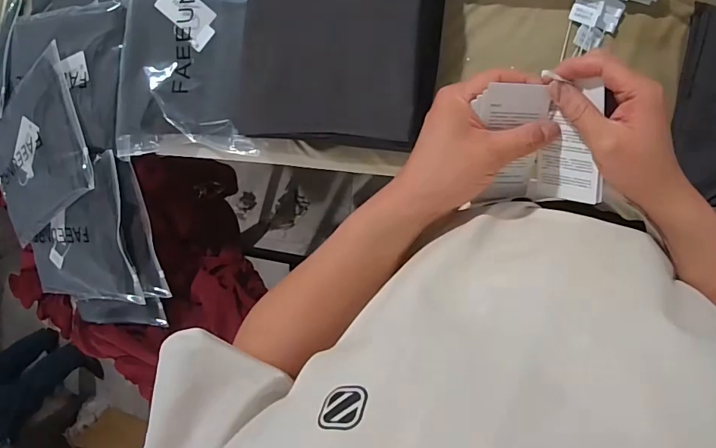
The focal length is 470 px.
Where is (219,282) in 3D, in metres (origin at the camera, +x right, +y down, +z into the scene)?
(-0.274, 0.111, 0.886)

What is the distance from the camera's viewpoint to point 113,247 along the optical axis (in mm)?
783

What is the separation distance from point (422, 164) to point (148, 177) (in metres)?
0.653

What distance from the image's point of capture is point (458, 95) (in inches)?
13.06

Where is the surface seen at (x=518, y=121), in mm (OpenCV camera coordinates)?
(119, -78, 332)

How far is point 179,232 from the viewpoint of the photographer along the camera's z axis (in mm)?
886

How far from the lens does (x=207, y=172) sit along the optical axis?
0.990 metres

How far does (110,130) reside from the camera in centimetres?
73.1

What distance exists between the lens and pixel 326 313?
1.259 feet

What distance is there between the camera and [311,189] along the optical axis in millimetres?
1582

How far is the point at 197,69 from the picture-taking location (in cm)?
68.5

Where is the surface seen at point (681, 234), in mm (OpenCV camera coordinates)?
(241, 9, 293)

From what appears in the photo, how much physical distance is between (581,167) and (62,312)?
1.248 m

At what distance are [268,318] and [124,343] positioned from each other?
2.178 feet

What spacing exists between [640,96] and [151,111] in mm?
698

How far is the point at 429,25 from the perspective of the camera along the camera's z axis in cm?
58.0
